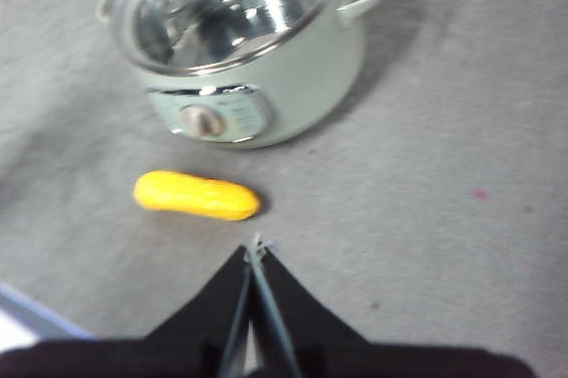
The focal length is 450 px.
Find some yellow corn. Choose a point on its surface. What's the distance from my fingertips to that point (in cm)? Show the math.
Where the fingertips would meet: at (256, 255), depth ≈ 13.4 cm
Yellow corn: at (161, 189), depth ≈ 44.6 cm
Forward = object depth - fingertip depth = 44.6 - 13.4 = 31.2 cm
Right of the fingertips ≈ -9.5 cm
Down from the fingertips ≈ -0.5 cm
Total distance = sqrt(forward^2 + right^2 + down^2) = sqrt(31.2^2 + (-9.5)^2 + (-0.5)^2) = 32.6 cm
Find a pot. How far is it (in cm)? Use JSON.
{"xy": [239, 26], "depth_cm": 51.7}
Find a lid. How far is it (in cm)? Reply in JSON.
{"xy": [210, 0], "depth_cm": 50.6}
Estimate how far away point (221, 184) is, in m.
0.438
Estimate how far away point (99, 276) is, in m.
0.460
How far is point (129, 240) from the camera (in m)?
0.472
